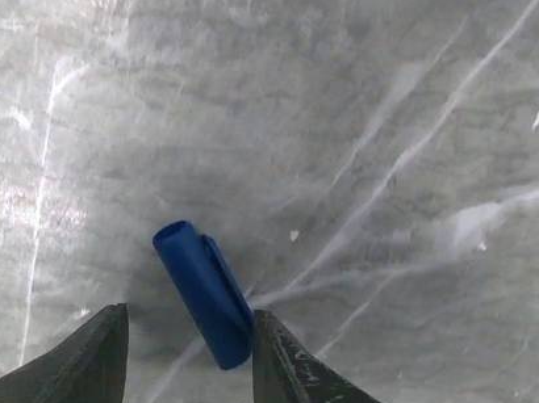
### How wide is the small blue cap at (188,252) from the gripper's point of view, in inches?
0.6 inches

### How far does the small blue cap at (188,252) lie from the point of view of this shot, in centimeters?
14.3 centimeters

